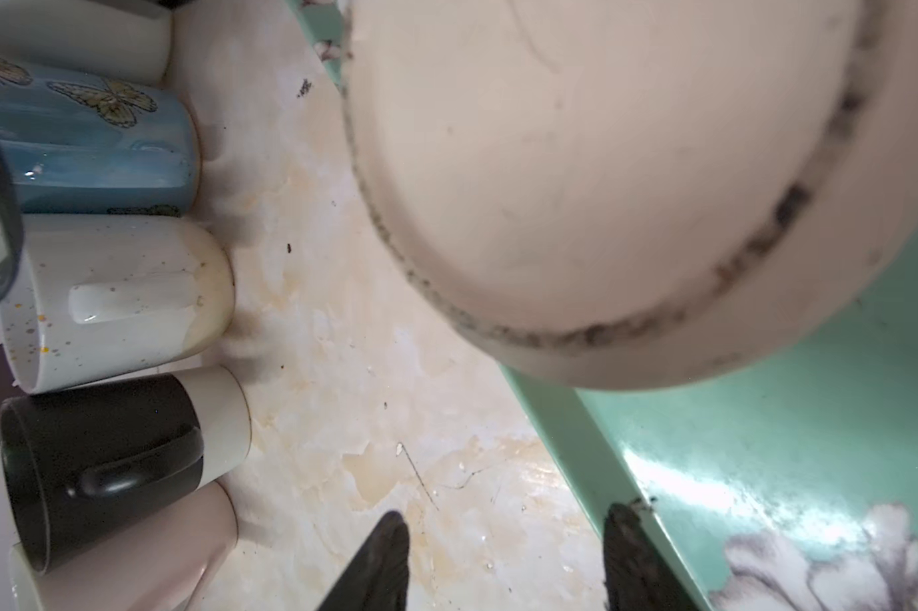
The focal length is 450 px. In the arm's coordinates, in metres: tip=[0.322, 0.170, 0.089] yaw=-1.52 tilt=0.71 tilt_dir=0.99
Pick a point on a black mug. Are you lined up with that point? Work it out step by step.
Black mug: at (110, 450)
Spot straight below the gripper: (617, 419)
Error right in the image ≈ -0.245 m
Error up in the image ≈ -0.045 m
Image right, in the arm's axes = (cos(yaw), sin(yaw)) = (cos(-1.52), sin(-1.52)) = (0.051, -0.999)
Image up, in the arm's axes = (-sin(yaw), cos(yaw)) = (0.999, 0.051)
Move = error right * image right + error up * image up = -0.245 * (0.051, -0.999) + (-0.045) * (0.999, 0.051) = (-0.057, 0.242) m
New position = tip + move = (0.322, 0.170) + (-0.057, 0.242) = (0.265, 0.412) m
Length of the move = sqrt((-0.057)^2 + 0.242^2) = 0.249 m
Lined up (within 0.02 m)? 0.249 >= 0.02, so no
